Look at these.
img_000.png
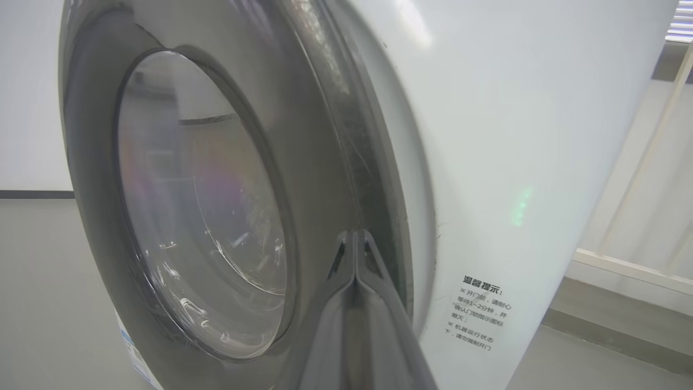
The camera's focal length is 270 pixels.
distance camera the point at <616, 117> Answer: Roughly 0.119 m.
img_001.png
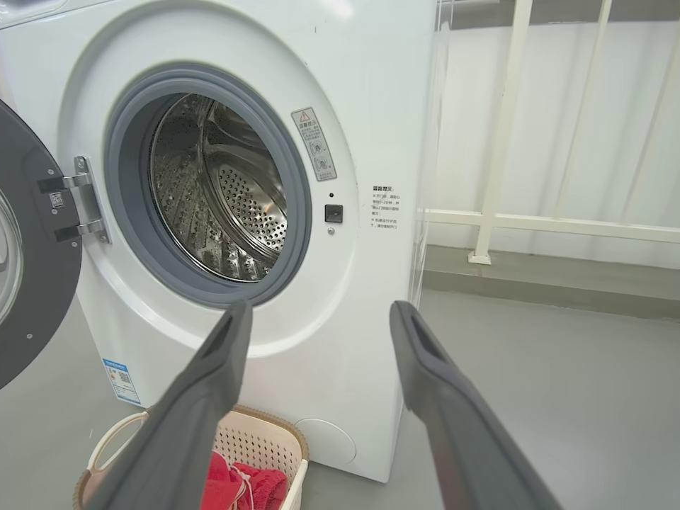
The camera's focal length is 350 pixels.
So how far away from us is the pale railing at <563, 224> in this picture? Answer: 1.224 m from the camera.
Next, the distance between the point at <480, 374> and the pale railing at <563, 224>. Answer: Looks like 0.669 m.
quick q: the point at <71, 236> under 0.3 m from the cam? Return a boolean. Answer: false
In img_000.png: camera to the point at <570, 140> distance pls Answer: The camera is 0.128 m from the point at <570, 140>.
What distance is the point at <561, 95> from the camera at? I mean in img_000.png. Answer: Depth: 0.127 m.
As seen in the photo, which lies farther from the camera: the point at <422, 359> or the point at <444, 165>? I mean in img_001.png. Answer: Looks like the point at <444, 165>.
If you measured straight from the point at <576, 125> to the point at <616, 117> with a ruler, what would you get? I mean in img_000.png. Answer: approx 0.017 m
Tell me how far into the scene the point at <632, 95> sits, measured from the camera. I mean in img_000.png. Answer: Roughly 0.113 m.
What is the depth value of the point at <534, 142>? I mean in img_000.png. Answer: 0.135 m, roughly.
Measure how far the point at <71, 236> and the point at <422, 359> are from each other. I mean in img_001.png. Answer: 0.609 m or so.
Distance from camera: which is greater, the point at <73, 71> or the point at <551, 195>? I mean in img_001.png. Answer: Looks like the point at <551, 195>.
